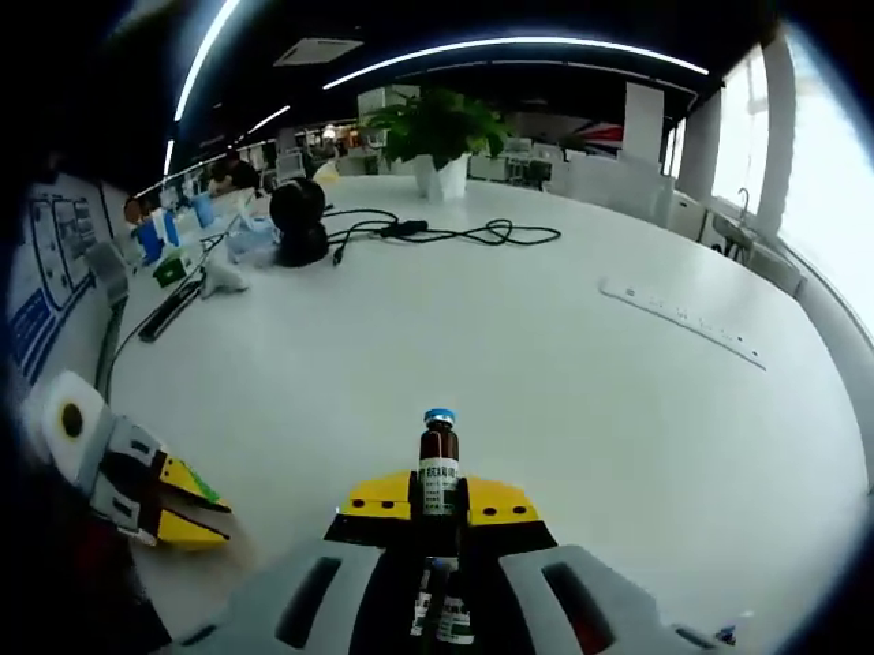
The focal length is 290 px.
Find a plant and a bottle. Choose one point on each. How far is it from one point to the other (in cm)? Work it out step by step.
Plant: pixel (441, 123), depth ~ 53.4 cm
Bottle: pixel (439, 444), depth ~ 11.0 cm
Difference in the image plane ~ 53.5 cm
Depth difference = 53.4 - 11.0 = 42.4 cm
Distance = sqrt(difference in the image plane**2 + depth difference**2) = sqrt(53.5**2 + 42.4**2) = 68.3 cm
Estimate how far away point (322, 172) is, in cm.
116.9
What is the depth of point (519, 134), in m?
4.583
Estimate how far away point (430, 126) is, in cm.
54.0
